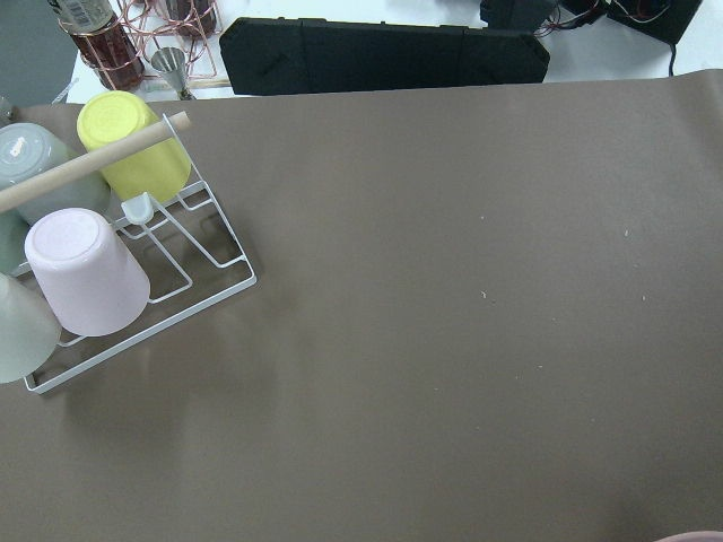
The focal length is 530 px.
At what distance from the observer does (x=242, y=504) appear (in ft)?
1.46

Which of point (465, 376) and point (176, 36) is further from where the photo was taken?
point (176, 36)

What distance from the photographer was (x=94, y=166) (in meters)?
0.38

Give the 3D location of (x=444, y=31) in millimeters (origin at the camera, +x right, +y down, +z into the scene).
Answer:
(93, -274, 591)

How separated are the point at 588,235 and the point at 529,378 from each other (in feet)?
0.55

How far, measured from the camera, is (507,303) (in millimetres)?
512

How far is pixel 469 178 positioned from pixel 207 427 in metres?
0.36

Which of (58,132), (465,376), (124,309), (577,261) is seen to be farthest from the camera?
(58,132)

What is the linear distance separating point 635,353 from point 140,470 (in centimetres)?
46.0

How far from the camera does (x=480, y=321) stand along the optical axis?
19.91 inches

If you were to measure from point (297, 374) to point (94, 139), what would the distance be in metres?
0.26

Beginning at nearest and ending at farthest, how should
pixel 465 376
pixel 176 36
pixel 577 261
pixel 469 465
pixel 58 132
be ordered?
pixel 469 465
pixel 465 376
pixel 577 261
pixel 58 132
pixel 176 36

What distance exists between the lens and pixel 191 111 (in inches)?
24.00

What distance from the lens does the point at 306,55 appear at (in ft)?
2.08

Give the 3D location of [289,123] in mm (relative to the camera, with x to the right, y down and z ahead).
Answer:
(-83, -172, 602)

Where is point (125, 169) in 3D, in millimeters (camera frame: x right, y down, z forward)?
(-194, -86, 432)

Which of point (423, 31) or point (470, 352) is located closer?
point (470, 352)

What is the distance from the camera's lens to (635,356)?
489 mm

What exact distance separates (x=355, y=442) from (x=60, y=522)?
0.846ft

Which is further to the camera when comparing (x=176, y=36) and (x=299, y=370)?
(x=176, y=36)

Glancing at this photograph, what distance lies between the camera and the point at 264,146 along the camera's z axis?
590mm

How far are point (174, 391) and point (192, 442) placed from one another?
0.165ft

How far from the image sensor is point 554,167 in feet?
1.88
